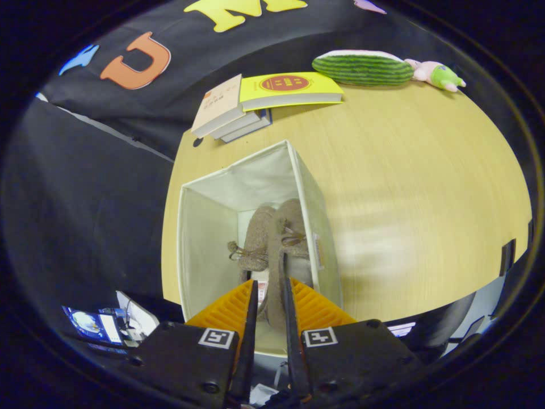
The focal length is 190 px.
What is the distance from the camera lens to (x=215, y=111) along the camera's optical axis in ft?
1.423

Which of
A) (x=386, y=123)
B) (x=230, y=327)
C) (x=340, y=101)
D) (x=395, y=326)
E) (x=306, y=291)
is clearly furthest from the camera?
(x=340, y=101)

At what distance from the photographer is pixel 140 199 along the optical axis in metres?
0.903

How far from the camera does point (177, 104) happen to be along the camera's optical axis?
63.9 centimetres

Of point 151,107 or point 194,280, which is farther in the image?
point 151,107

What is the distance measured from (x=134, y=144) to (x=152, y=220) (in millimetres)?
553

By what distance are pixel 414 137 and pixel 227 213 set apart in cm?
44.3

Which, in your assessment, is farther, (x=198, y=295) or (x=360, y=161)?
(x=360, y=161)

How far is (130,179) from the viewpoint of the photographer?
0.841m

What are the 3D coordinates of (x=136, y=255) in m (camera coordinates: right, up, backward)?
(-0.826, -0.343, -0.868)

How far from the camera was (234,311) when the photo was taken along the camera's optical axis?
0.298ft

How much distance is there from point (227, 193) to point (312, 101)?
13.77 inches

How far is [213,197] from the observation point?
0.327m

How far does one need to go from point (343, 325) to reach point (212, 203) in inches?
12.35

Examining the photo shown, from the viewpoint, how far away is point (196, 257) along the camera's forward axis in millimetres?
262

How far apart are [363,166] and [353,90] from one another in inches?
11.74

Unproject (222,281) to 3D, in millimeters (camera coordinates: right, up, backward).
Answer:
(-88, -154, -293)

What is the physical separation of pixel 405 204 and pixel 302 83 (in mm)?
435

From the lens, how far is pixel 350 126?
0.368 metres

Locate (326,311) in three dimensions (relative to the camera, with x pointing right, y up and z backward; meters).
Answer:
(0.032, -0.071, -0.089)

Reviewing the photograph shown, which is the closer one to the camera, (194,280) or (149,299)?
(194,280)

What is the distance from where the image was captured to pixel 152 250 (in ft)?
3.149

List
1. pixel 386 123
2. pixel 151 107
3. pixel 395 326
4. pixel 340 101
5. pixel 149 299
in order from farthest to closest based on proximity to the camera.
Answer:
pixel 149 299 → pixel 151 107 → pixel 340 101 → pixel 386 123 → pixel 395 326
